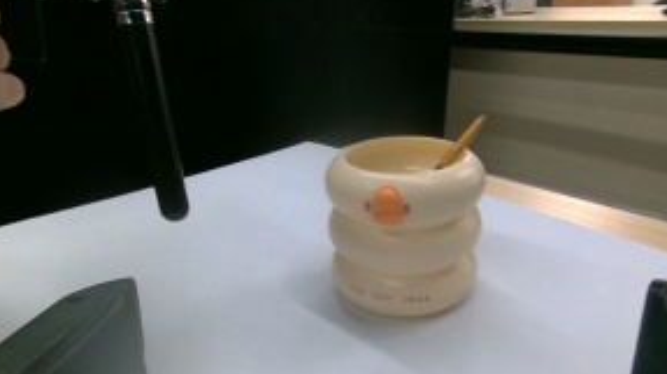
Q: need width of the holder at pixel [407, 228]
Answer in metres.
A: 0.095 metres.
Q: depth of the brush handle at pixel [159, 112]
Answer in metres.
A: 0.191 metres.
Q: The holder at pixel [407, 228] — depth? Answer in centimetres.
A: 29.6 centimetres.
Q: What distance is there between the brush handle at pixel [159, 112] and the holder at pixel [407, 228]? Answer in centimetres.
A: 15.5 centimetres.
